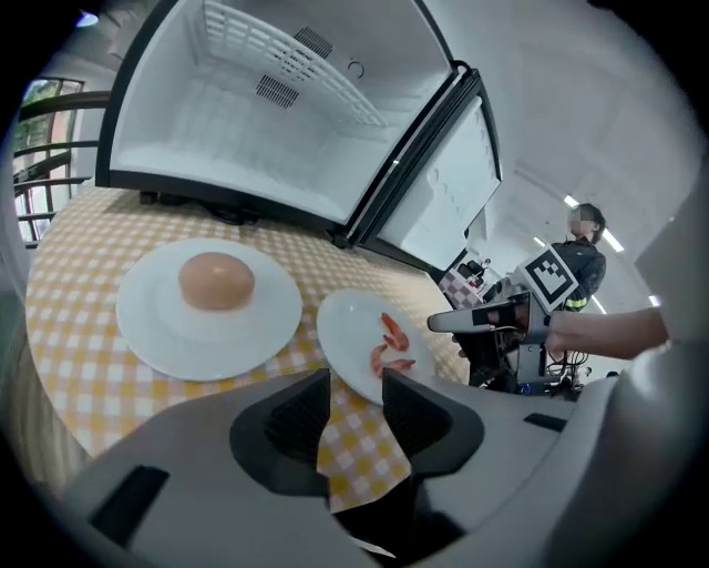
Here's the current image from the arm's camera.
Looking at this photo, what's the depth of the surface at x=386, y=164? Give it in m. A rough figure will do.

0.27 metres

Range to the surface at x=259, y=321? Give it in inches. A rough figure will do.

5 inches

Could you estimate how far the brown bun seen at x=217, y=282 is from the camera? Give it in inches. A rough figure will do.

4 inches

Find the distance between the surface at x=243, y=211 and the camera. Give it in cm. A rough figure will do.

20 centimetres

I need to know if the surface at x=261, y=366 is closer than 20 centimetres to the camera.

yes

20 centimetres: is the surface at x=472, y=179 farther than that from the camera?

yes

